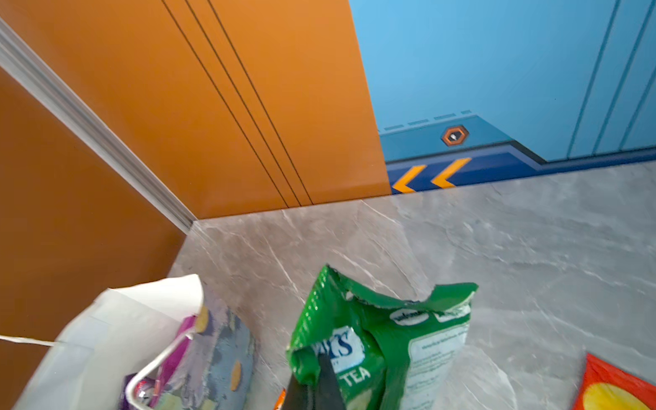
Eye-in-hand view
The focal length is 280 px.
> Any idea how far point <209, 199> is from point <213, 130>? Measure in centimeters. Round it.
24 cm.
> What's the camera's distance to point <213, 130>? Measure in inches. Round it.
24 in.
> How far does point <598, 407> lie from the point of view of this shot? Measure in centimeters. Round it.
34 cm.
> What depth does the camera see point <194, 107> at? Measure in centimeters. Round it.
57 cm.
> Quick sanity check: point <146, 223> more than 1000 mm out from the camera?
No.
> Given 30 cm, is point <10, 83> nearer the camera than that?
No.
